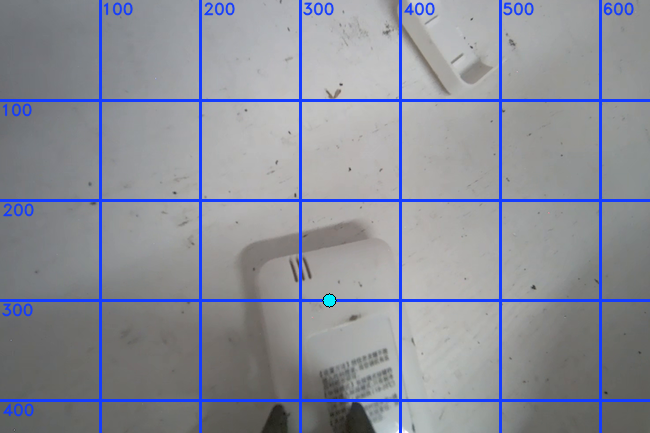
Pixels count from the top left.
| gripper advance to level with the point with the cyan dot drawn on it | 2 cm. |
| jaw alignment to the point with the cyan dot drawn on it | 1 cm to the right and 3 cm up. |
